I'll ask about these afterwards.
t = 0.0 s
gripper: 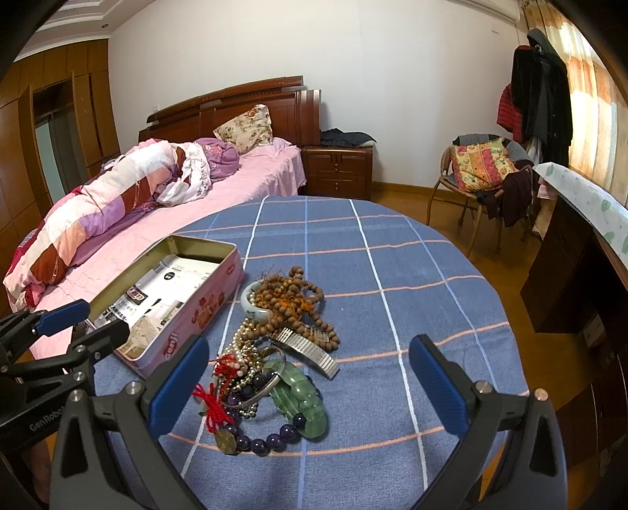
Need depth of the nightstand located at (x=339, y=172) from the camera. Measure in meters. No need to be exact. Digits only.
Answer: 1.7
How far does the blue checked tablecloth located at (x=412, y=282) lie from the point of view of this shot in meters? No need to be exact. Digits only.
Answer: 0.3
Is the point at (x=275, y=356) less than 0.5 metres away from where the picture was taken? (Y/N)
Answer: Y
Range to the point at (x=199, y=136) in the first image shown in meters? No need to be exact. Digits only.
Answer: 1.8
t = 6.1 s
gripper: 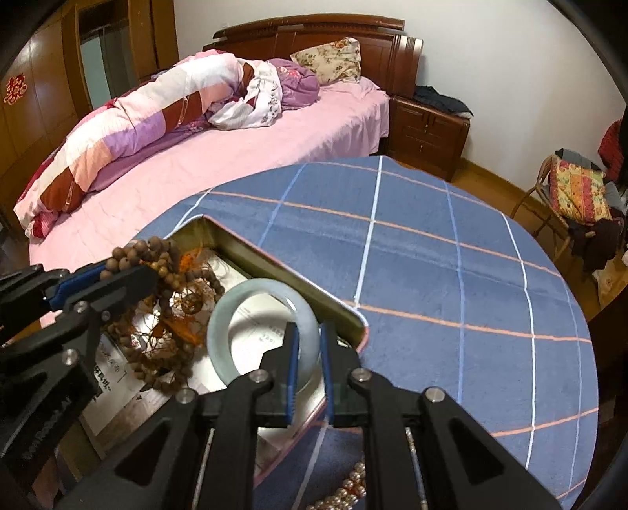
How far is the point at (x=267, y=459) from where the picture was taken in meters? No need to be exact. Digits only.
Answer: 0.1
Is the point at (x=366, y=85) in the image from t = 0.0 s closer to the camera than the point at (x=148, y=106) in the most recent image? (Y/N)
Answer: N
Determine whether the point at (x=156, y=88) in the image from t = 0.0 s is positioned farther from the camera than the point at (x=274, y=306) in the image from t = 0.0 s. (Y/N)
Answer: Y
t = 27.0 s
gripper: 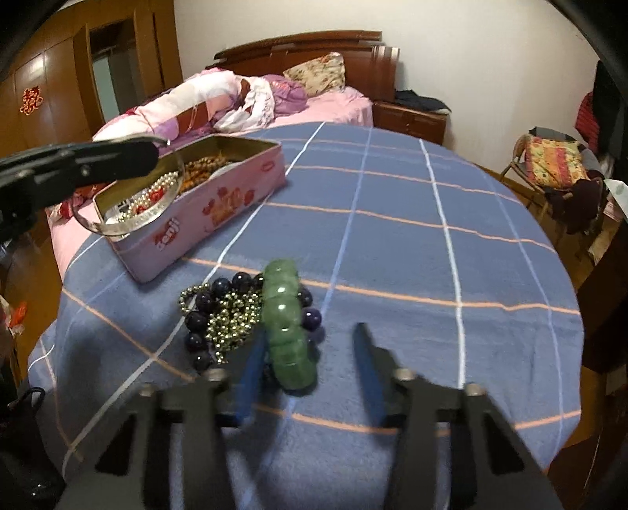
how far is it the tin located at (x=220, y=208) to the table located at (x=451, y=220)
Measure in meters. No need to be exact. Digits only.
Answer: 0.2
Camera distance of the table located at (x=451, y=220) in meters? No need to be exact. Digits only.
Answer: 0.2
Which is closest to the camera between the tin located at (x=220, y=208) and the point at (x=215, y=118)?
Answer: tin located at (x=220, y=208)
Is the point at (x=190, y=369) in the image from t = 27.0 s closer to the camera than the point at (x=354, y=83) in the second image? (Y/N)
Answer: Y
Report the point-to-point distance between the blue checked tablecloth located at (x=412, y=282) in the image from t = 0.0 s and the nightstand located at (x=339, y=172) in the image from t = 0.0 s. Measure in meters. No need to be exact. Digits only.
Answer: 1.6
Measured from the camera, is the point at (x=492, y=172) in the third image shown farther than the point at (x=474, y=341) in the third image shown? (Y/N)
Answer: Y
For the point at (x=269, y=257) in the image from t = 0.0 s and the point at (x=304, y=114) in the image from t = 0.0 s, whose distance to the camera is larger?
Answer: point at (x=304, y=114) in the image from t = 0.0 s
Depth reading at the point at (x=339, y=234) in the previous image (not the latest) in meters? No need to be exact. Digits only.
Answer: 0.2
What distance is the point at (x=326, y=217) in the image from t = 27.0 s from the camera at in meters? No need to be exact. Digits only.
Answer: 0.2
